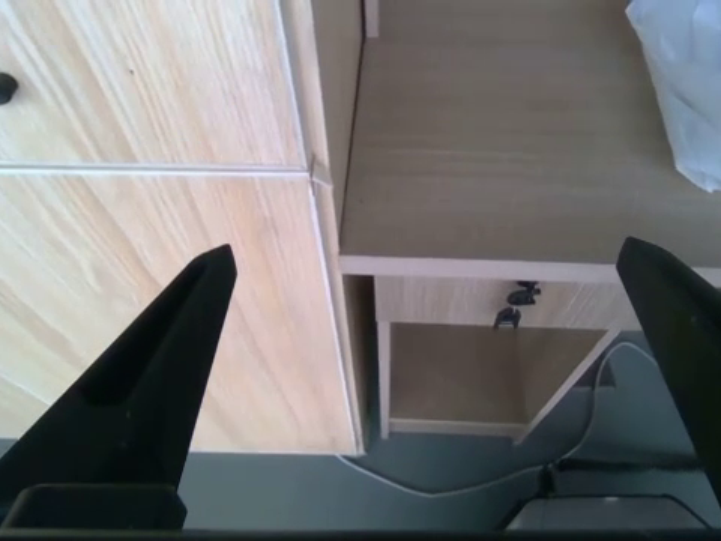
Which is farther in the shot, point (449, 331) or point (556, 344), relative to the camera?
point (449, 331)

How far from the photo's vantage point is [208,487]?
96.6 cm

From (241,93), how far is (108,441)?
0.766 feet

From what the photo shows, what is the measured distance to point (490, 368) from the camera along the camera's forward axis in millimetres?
960

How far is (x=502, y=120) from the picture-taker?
50.4cm

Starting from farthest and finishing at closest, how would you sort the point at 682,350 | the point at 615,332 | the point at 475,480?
the point at 475,480, the point at 615,332, the point at 682,350

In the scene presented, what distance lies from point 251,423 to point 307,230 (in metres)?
0.492

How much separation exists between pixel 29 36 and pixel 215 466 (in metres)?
0.896

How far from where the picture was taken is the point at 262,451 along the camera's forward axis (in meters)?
0.907

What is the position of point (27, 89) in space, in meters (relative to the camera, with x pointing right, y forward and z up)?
(-0.183, 0.282, 0.099)

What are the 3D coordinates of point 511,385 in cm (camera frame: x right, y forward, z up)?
(28.2, 93.8, -21.8)

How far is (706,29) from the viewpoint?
527 millimetres

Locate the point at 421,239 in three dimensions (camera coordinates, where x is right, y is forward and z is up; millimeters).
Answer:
(50, 422, 25)

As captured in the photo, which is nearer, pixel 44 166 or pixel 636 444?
pixel 44 166

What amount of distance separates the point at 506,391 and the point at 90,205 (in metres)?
0.786

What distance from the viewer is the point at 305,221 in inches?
14.24

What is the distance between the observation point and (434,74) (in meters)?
0.550

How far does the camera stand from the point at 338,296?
467mm

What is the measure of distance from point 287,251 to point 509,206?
19.8 centimetres

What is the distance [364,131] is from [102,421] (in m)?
0.451

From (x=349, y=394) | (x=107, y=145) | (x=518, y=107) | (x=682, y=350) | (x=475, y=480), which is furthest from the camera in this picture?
(x=475, y=480)

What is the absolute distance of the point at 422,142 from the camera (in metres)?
0.489
